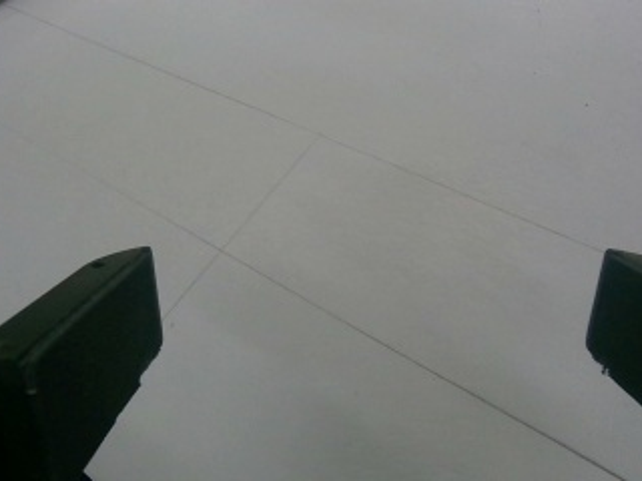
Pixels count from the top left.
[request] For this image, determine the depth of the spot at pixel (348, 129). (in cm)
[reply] 26.2
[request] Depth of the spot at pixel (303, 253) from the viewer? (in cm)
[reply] 22.1
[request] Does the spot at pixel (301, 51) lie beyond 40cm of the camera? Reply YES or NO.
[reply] NO.
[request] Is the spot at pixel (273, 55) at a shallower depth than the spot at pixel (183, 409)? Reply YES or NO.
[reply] NO.
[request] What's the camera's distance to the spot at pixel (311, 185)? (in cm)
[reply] 24.3
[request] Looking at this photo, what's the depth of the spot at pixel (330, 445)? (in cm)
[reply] 17.5
